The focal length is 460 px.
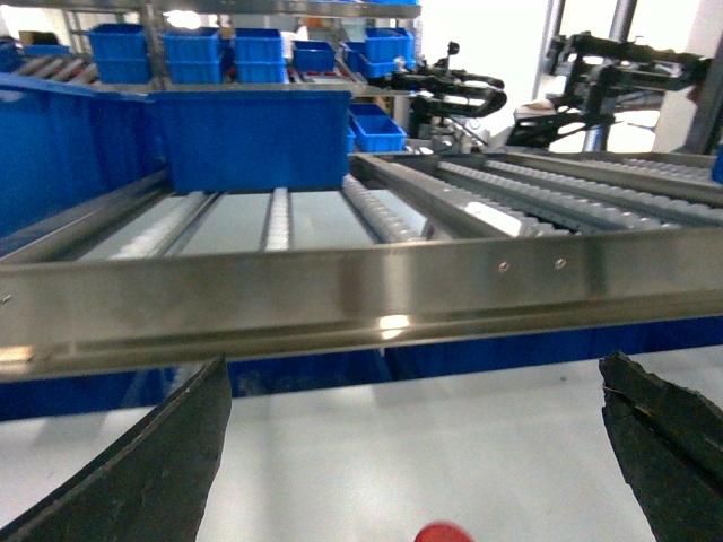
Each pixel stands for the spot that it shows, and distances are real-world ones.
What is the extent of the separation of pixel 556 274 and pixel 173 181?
0.656 meters

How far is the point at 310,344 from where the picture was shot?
0.396 meters

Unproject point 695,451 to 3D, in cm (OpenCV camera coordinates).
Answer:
(5.3, 2.7, 7.4)

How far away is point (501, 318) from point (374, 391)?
14.9cm

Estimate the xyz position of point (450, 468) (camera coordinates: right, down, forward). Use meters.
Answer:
(0.069, 0.160, 0.395)

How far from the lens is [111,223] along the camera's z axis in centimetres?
60.5

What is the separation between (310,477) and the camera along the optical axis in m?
0.384

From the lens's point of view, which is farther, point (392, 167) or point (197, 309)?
point (392, 167)

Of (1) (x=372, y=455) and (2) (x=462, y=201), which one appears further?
(2) (x=462, y=201)

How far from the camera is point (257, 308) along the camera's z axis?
37.3 centimetres

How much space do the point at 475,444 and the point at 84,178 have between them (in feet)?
2.086

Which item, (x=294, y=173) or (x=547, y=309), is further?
(x=294, y=173)

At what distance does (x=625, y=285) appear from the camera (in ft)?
1.440

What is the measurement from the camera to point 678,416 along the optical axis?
0.259 feet

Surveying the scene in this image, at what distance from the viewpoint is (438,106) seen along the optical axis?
1.459 meters

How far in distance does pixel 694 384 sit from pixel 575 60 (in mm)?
1153

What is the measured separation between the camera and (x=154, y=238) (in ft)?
1.752
